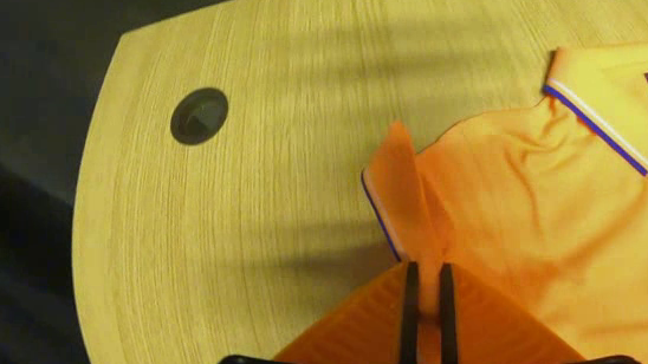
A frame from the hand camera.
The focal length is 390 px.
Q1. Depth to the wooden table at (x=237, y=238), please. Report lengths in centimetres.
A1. around 27 centimetres

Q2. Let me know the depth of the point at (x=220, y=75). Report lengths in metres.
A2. around 0.33 metres

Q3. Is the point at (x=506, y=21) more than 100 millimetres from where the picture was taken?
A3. yes

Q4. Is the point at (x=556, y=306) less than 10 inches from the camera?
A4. yes

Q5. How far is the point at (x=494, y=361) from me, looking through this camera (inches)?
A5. around 3 inches

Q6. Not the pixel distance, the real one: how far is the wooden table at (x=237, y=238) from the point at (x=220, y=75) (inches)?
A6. around 7 inches

